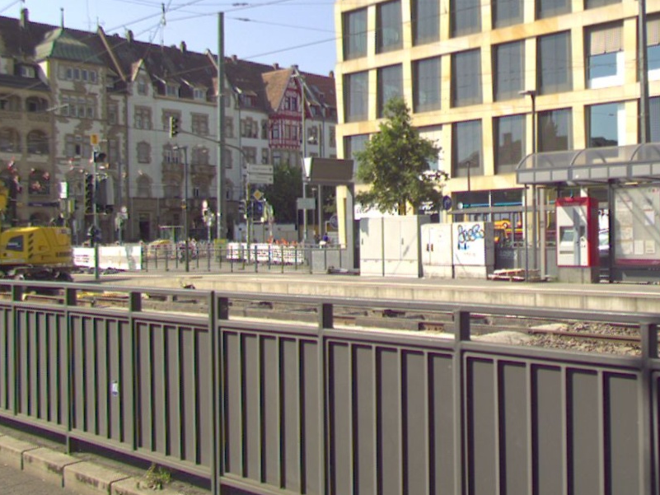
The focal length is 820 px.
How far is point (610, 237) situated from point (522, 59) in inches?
964

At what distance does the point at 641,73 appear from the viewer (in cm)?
3098

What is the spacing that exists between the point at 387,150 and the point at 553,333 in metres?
27.0

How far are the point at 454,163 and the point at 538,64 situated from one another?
7053 millimetres

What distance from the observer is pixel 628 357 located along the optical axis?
379 inches

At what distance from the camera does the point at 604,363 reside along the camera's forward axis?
31.3ft

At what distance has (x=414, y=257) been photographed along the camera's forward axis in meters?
22.5

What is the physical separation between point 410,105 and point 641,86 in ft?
56.3

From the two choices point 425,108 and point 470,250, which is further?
point 425,108

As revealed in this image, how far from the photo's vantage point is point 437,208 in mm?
38190

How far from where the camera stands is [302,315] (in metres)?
17.5

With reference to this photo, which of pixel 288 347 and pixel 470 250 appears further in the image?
pixel 470 250

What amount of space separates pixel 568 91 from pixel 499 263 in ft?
69.4

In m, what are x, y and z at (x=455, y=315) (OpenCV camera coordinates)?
(2.36, 1.23, 15.10)

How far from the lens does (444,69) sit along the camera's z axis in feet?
145

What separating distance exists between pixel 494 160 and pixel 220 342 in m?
35.1

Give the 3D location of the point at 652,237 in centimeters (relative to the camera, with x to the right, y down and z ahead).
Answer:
(717, -21, 1757)

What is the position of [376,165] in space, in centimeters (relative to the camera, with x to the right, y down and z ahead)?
(227, -372, 3826)

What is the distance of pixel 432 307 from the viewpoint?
54.8ft

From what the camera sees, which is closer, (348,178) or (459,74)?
(348,178)

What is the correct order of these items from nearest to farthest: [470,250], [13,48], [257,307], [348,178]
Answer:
[257,307] < [470,250] < [348,178] < [13,48]

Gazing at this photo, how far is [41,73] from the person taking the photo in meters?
78.8

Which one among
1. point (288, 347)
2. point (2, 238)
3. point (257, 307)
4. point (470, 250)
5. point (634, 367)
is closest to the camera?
point (288, 347)
